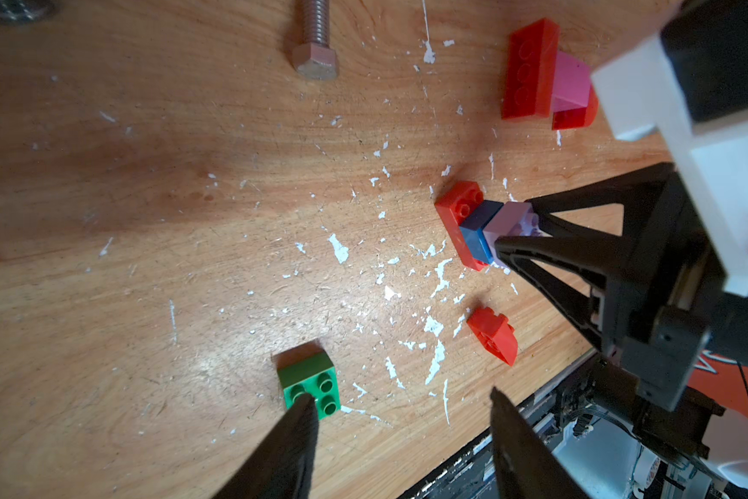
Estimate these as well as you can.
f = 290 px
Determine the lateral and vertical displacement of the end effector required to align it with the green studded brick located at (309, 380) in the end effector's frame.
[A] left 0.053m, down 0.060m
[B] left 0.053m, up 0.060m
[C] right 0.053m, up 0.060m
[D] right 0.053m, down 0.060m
[A]
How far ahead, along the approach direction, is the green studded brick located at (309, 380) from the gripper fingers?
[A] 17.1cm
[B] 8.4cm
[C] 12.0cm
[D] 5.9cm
[D]
